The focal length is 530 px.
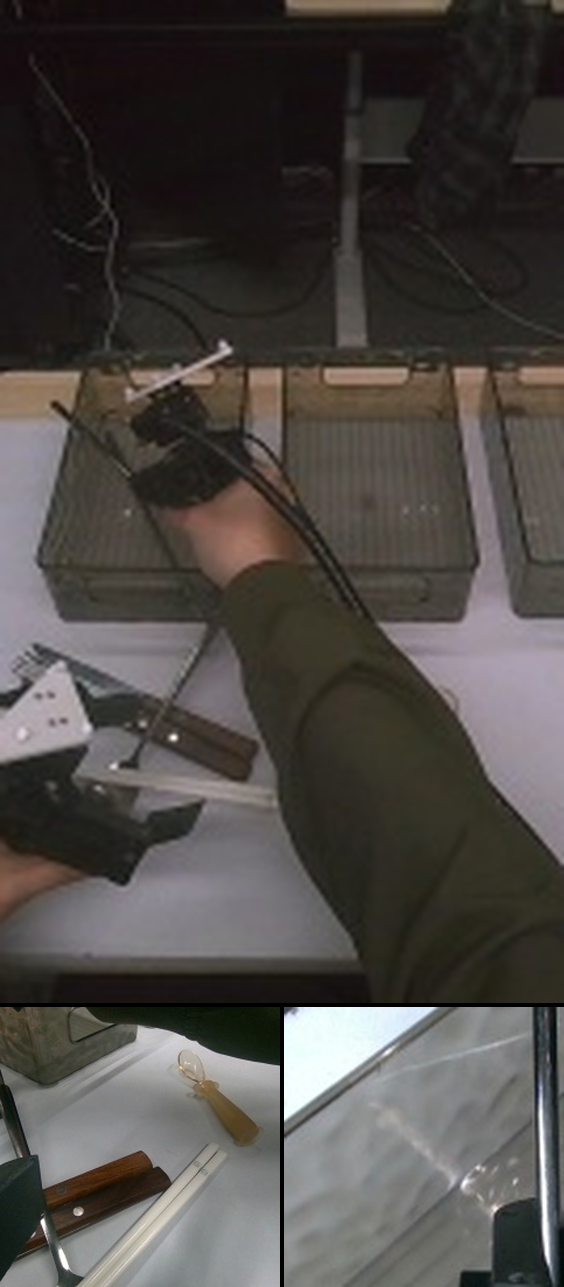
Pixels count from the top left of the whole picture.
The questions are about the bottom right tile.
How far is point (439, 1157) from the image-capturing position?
186mm

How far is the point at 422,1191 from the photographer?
190 mm

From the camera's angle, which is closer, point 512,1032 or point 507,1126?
point 512,1032

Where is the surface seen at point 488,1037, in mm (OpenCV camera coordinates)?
(21, -34, 167)

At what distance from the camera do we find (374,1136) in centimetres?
15.9

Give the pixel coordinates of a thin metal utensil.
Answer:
(540,1095)

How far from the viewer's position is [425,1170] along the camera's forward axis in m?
0.184

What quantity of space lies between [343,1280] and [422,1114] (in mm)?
67

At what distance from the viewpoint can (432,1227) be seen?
0.636ft

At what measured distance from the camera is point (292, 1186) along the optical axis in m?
0.148

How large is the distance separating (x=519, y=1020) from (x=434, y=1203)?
73mm

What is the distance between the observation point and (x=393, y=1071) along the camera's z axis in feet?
0.489

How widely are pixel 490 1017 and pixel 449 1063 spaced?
19 mm

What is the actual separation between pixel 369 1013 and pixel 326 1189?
0.447ft

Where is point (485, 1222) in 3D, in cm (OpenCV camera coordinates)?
(2.3, 2.8, 18.9)

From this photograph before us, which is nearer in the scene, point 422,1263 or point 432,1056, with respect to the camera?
point 432,1056

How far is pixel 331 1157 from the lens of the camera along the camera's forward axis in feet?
0.498
